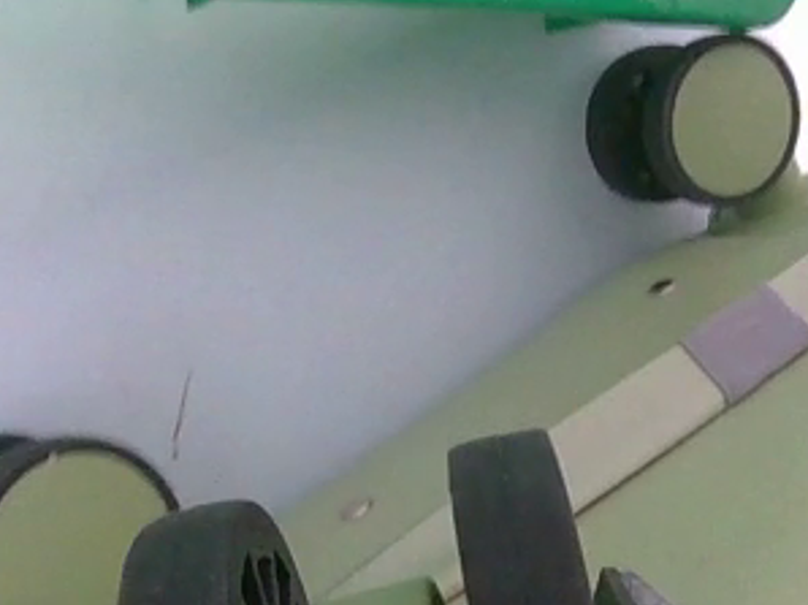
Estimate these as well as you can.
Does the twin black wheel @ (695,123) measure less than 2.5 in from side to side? Yep.
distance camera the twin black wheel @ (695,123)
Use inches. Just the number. 12.3
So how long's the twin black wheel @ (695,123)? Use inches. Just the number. 2.7
